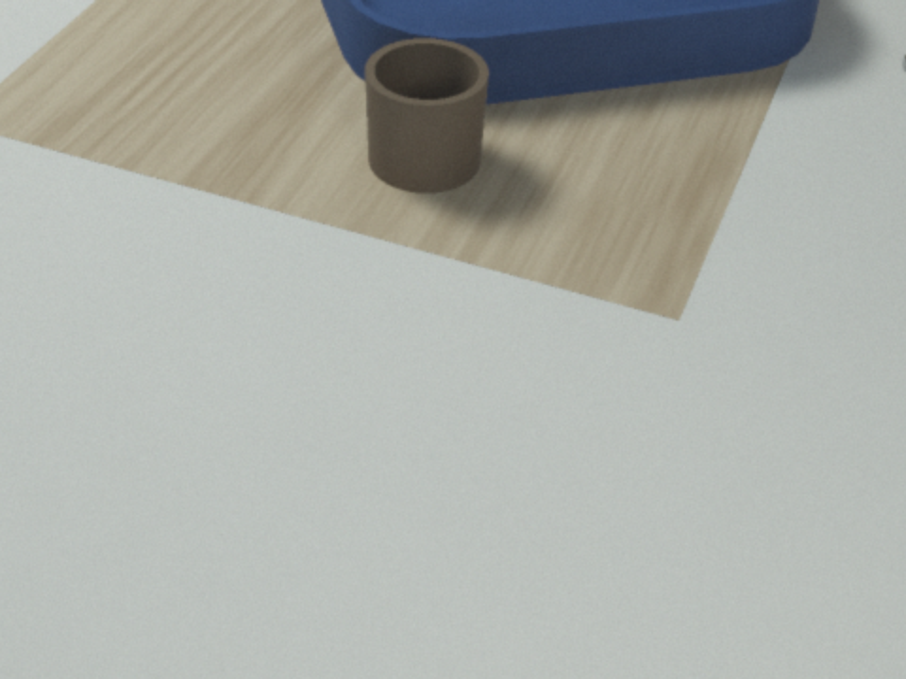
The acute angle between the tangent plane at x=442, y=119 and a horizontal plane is 88°.
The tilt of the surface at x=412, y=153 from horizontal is 88°.
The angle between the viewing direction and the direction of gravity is 48°.
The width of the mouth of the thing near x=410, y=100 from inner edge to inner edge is 4.1 cm.
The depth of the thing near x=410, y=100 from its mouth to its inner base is 3.7 cm.
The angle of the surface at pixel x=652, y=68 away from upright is 0°.
